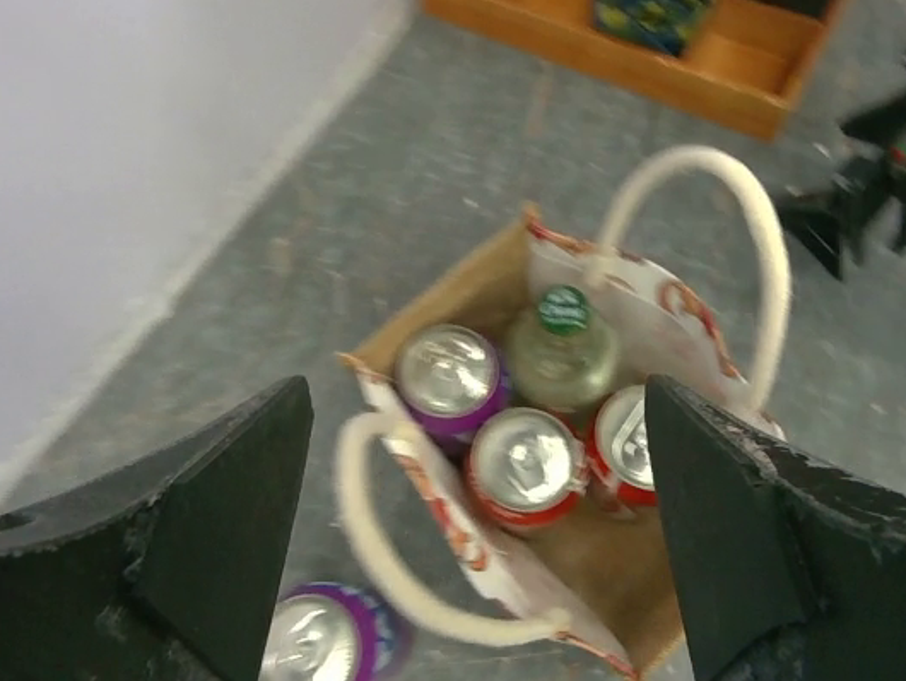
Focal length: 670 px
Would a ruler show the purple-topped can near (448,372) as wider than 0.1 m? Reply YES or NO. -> NO
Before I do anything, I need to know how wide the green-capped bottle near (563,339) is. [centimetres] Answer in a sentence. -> The true width of the green-capped bottle near (563,339) is 6.2 cm.
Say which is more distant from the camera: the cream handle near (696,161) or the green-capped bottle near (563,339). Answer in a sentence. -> Of the cream handle near (696,161) and the green-capped bottle near (563,339), the one farther from the camera is the green-capped bottle.
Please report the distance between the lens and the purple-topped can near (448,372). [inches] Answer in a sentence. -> The estimated depth of the purple-topped can near (448,372) from the camera is 14.7 in.
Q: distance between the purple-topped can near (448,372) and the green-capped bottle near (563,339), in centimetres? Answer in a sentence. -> The estimated distance from the green-capped bottle near (563,339) to the purple-topped can near (448,372) is 7.6 cm.
